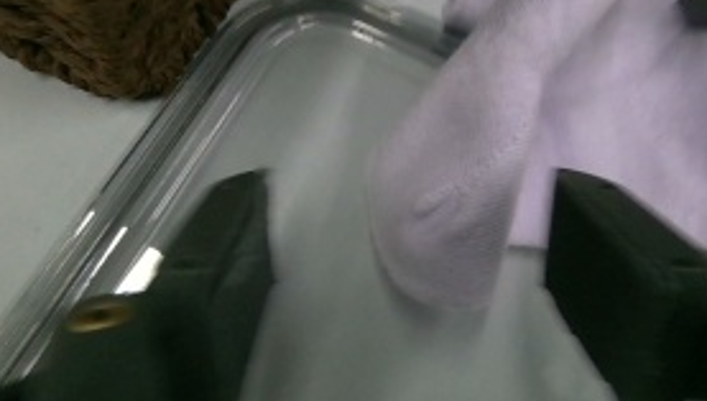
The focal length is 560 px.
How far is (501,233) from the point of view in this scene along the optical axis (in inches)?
3.91

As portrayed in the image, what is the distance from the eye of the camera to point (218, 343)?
2.76 inches

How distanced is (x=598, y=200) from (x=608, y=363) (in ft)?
0.079

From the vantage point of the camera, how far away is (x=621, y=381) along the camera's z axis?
2.98 inches

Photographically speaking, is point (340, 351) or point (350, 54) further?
point (350, 54)

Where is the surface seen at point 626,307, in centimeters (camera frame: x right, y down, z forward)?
(3.6, 1.4, 7.3)

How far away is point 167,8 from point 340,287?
0.245 feet

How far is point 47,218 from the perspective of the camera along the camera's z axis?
0.123 m

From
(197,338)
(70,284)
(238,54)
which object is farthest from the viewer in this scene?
(238,54)

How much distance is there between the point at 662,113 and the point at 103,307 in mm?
145

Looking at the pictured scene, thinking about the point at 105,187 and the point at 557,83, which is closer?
the point at 105,187

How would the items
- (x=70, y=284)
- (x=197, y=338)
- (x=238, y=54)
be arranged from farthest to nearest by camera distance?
(x=238, y=54) > (x=70, y=284) > (x=197, y=338)

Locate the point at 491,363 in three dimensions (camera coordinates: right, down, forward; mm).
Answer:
(30, 36, 124)

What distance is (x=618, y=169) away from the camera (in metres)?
0.140

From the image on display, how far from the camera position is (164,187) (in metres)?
0.128

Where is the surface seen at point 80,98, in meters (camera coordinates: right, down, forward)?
(-0.067, -0.025, 0.135)

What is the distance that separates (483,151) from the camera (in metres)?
0.105

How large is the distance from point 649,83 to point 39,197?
159 mm

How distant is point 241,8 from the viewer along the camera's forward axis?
150 mm

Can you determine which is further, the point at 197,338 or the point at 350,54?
the point at 350,54

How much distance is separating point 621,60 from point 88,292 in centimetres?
14.8

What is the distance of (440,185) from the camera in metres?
0.111
